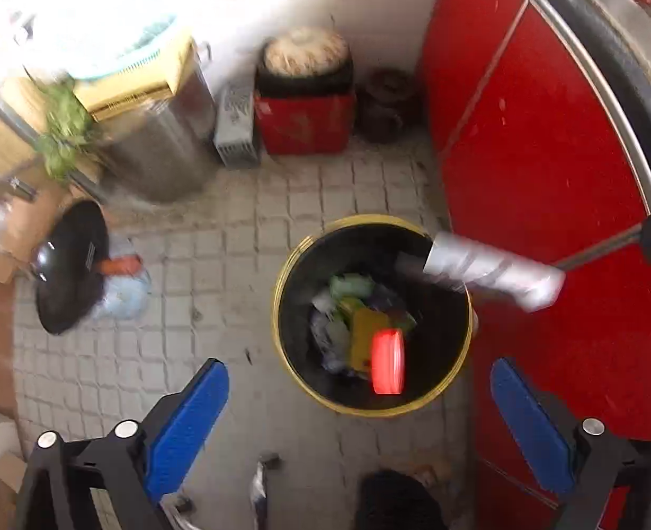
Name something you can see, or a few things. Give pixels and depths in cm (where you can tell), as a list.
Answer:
- steel pot [159, 153]: 75.5 cm
- red lid [387, 362]
- silver blister pack [487, 269]
- red box [302, 126]: 84.8 cm
- black wok [69, 264]

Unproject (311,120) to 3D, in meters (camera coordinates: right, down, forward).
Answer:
(-0.043, -0.390, 0.824)

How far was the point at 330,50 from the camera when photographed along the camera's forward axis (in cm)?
69.7

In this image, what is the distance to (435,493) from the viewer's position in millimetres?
712

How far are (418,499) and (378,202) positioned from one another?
805 millimetres

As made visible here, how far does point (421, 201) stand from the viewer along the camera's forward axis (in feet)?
3.130

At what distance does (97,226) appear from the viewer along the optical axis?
635mm

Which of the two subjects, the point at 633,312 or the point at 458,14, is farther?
the point at 458,14

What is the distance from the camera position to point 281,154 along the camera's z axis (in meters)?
0.991

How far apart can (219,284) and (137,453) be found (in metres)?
0.882

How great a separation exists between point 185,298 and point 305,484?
630 mm

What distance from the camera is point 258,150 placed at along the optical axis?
0.954 metres

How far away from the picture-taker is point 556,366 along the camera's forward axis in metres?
0.386

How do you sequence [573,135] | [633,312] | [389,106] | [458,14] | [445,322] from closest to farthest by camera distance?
[633,312]
[573,135]
[445,322]
[458,14]
[389,106]

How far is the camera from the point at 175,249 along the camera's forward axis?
36.97 inches

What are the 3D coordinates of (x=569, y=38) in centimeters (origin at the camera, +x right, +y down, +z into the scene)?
(30.6, -29.9, 25.2)

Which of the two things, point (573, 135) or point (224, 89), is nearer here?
point (573, 135)

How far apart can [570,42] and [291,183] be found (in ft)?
2.751
